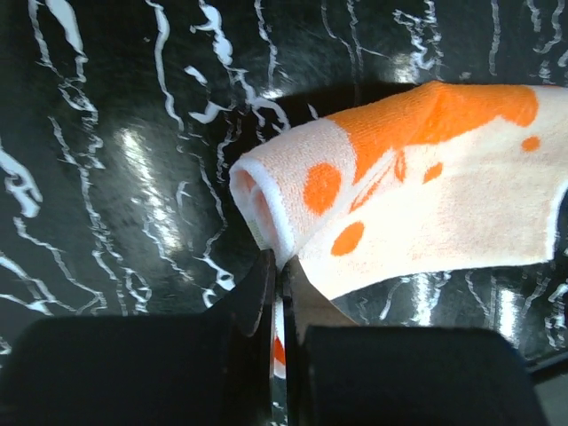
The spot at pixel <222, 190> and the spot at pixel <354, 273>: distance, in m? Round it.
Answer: 0.10 metres
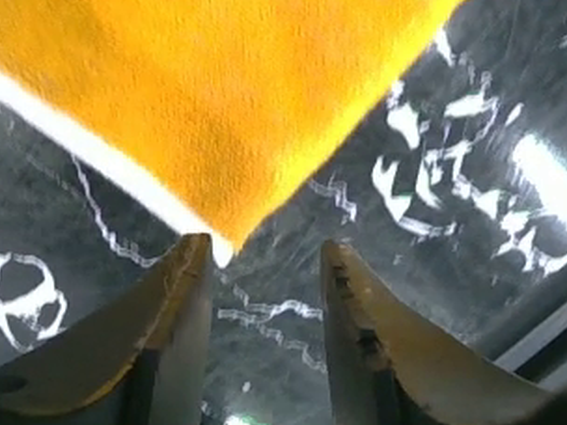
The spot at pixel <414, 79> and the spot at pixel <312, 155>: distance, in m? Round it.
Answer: 0.04 metres
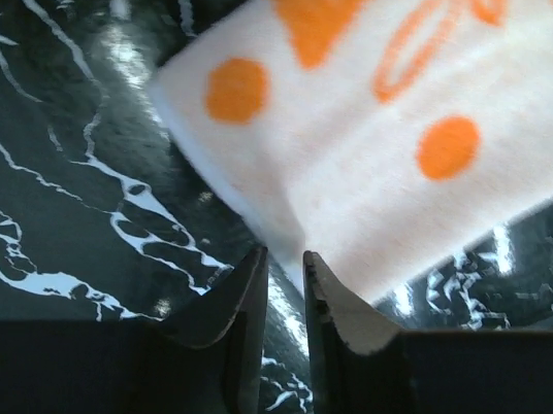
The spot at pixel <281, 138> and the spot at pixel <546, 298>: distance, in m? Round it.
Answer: 0.22 metres
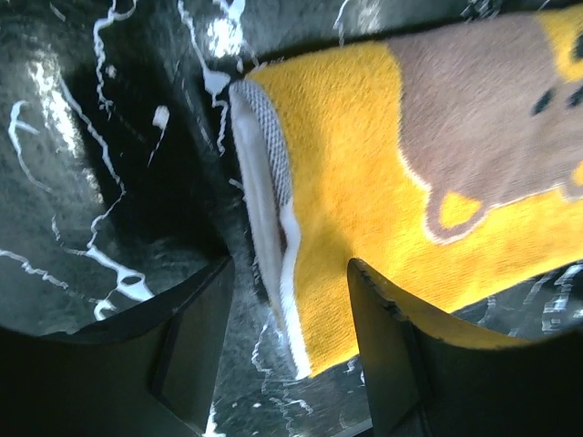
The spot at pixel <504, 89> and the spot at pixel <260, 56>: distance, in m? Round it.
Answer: 0.09 metres
